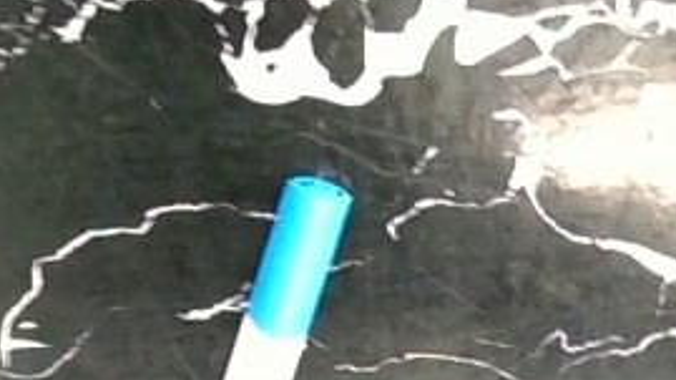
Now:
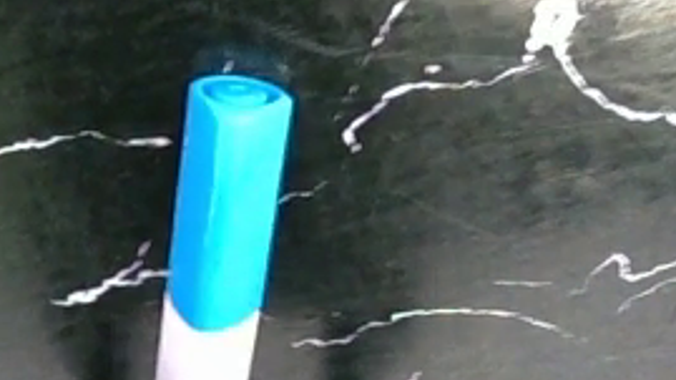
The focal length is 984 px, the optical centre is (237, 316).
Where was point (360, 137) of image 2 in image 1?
[399, 230]
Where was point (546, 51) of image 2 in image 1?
[522, 190]
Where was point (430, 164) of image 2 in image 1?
[442, 254]
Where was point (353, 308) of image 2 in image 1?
[380, 346]
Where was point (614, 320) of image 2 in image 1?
[556, 379]
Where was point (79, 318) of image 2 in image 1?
[194, 329]
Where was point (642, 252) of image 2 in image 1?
[576, 332]
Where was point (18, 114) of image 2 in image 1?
[184, 187]
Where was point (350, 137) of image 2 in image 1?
[392, 229]
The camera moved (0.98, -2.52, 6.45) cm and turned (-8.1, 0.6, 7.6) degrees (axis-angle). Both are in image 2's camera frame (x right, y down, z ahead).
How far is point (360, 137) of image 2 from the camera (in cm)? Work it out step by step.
In image 1: (399, 230)
Lens distortion: small
Corrected for the turn = (399, 230) rotated by (8.1, -0.6, -7.6) degrees = (370, 67)
Disparity in y = 67 - 137 = -70 px
Pixels from centre = 67 - 316 = -249 px
Depth = (focal length * move down - pixels from centre * move ahead) / disparity = (984 * (-2.52) - (-249) * 6.45) / (-70) = (-2479.68 - (-1606.05)) / (-70) = -873.63 / (-70) = 12.5 cm
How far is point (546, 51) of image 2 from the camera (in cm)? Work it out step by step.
In image 1: (522, 190)
Lens distortion: small
Corrected for the turn = (522, 190) rotated by (8.1, -0.6, -7.6) degrees = (491, 8)
Disparity in x = 491 - 546 = -55 px
Pixels from centre = 491 - 237 = 254 px
Depth = (focal length * move right - pixels from centre * move ahead) / disparity = (984 * 0.98 - 254 * 6.45) / (-55) = (964.32 - 1638.3) / (-55) = -673.98 / (-55) = 12.3 cm
